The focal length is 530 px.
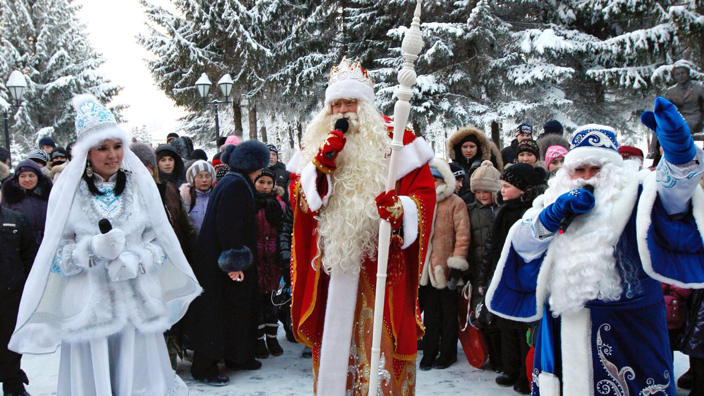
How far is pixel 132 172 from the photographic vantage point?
12.0ft

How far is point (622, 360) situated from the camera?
8.63 feet

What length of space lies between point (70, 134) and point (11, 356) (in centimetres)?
2537

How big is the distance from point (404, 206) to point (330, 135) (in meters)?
0.61

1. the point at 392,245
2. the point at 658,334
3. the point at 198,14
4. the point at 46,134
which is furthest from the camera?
the point at 46,134

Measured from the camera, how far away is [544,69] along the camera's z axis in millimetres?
14422

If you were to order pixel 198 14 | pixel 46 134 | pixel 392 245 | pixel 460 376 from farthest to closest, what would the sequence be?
1. pixel 46 134
2. pixel 198 14
3. pixel 460 376
4. pixel 392 245

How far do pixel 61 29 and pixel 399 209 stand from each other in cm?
2940

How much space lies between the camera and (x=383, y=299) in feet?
9.53

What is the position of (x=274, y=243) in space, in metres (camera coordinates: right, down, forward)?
(-0.83, 0.48, 5.67)

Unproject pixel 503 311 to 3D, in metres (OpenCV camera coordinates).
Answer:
(0.86, 0.64, 3.02)

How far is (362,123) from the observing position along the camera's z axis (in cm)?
351

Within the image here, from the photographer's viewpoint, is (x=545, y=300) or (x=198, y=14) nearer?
(x=545, y=300)

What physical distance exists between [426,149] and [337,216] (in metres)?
0.73

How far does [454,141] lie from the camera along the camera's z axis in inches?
269

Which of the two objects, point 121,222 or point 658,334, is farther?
point 121,222

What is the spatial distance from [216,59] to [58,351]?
1728 centimetres

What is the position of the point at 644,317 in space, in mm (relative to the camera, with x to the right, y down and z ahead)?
(1440, 590, 2627)

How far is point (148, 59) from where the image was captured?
21.9m

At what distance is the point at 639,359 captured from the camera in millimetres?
2600

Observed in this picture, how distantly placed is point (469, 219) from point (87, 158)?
343 centimetres

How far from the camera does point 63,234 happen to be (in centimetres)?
333
